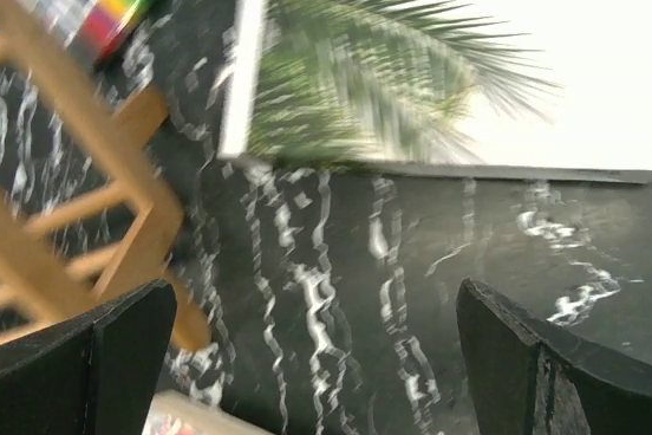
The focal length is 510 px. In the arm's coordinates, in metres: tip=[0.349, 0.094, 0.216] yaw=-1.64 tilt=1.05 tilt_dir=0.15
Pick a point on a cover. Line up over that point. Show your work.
Cover: at (461, 58)
Where the gripper would land: (433, 297)
Offset right in the picture ≈ 0.028 m
Offset up in the picture ≈ 0.142 m
Picture right, in the arm's axes = (cos(yaw), sin(yaw)) = (cos(-1.64), sin(-1.64)) = (-0.069, -0.998)
Picture up, in the arm's axes = (-sin(yaw), cos(yaw)) = (0.998, -0.069)
Move = offset right × picture right + offset up × picture up = 0.028 × (-0.069, -0.998) + 0.142 × (0.998, -0.069) = (0.140, -0.038) m
Goal = tip + move = (0.349, 0.094) + (0.140, -0.038) = (0.489, 0.056) m
Distance to move = √(0.140² + (-0.038)²) = 0.145 m
Lined up before moving (within 0.02 m)? 0.145 ≥ 0.02, so no
